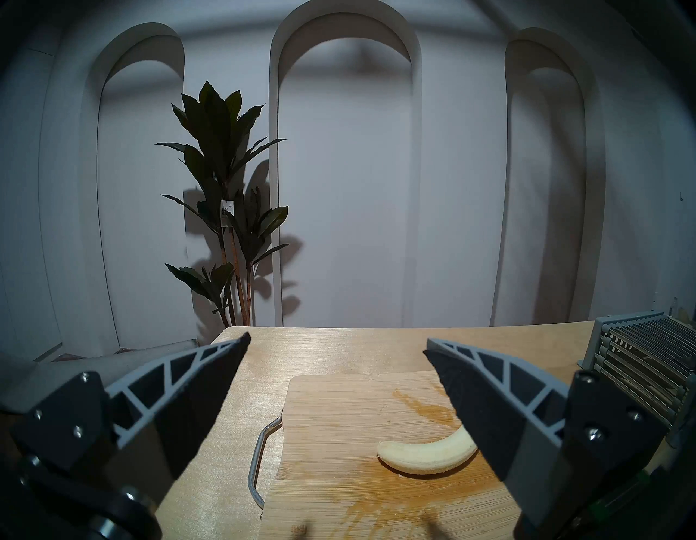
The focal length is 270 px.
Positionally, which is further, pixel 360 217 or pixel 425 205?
pixel 360 217

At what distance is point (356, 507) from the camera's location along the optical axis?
18.0cm

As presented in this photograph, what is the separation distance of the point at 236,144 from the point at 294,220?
1.850ft

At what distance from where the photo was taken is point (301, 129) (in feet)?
4.897

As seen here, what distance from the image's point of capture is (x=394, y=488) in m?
0.196

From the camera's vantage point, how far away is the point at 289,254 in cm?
164.7

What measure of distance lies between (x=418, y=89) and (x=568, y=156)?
114.9 centimetres

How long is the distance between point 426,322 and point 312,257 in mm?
797

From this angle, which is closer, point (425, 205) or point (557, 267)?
point (425, 205)

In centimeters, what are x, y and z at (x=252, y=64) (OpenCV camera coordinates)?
(-47.0, -106.6, 124.0)

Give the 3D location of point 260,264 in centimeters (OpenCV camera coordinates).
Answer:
(-45.9, -1.8, 146.6)

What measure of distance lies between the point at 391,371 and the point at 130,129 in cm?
207.9

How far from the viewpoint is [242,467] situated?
229mm

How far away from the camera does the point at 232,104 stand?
101.1 cm

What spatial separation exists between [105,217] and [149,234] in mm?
391

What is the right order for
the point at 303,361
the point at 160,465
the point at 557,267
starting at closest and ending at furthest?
1. the point at 160,465
2. the point at 303,361
3. the point at 557,267

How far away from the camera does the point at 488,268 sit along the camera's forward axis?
147.5cm

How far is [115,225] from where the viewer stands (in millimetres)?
1580

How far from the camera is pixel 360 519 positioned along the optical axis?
17.0 centimetres

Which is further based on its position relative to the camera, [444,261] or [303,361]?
[444,261]

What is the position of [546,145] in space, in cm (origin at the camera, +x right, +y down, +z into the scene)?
(134.0, -80.2, 151.2)

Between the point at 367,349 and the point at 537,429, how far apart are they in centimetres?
42.2

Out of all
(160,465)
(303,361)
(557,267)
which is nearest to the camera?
(160,465)
